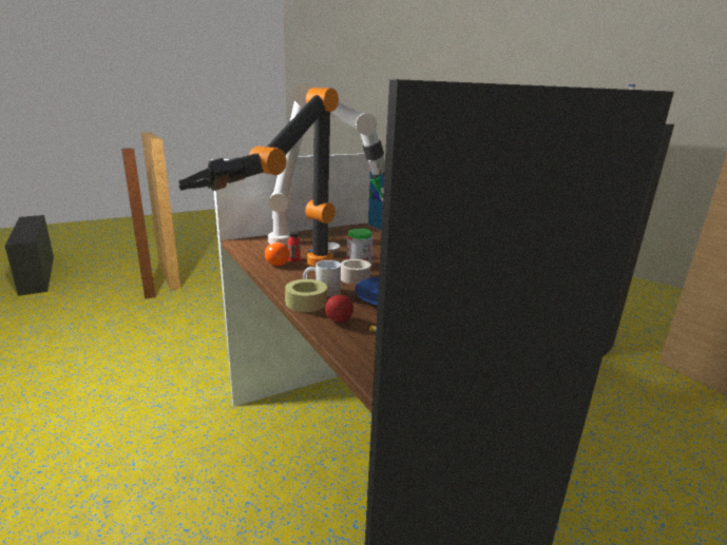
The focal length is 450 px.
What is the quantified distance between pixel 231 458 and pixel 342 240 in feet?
3.150

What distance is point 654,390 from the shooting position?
231.4 centimetres

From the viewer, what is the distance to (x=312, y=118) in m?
1.285

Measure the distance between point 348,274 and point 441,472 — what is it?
2.039 ft

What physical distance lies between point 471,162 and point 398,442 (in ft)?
1.763

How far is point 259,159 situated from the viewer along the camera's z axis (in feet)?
3.691

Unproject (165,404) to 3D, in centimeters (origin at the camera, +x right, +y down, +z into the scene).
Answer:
(-91.1, 60.3, 202.8)

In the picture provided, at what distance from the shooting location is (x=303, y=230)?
1924mm

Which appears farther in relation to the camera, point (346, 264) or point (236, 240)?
point (236, 240)

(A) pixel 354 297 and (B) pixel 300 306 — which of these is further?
(A) pixel 354 297

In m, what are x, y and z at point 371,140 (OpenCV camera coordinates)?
(0.027, -0.461, 1.583)

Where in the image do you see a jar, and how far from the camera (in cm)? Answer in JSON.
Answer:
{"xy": [360, 245], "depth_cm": 147.4}

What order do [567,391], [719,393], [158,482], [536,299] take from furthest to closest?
[719,393] → [158,482] → [567,391] → [536,299]

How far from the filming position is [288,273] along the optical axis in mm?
1453

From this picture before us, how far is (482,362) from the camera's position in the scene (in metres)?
0.932

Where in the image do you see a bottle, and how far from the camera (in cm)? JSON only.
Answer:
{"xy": [294, 247], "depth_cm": 153.9}

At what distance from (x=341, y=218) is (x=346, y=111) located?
1.812 feet

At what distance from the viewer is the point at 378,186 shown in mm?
1650

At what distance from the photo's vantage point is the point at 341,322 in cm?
113.9
